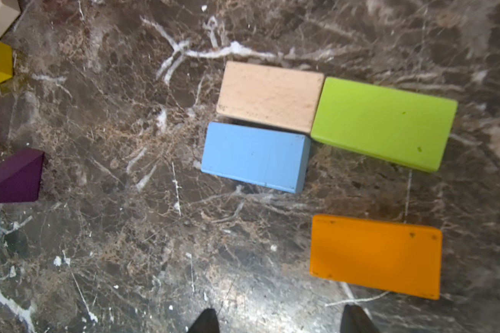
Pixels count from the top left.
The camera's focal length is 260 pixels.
how wide the bare wood brick at (270, 96) is? Round it.
-> 3 cm
Tell me which of the orange brick at (377, 256) and the bare wood brick at (270, 96) is more distant from the lens.
A: the bare wood brick
B: the orange brick
-> A
Which is nearer to us in this shot, the blue brick at (254, 157) or the green brick at (384, 123)?
A: the green brick
B: the blue brick
-> A
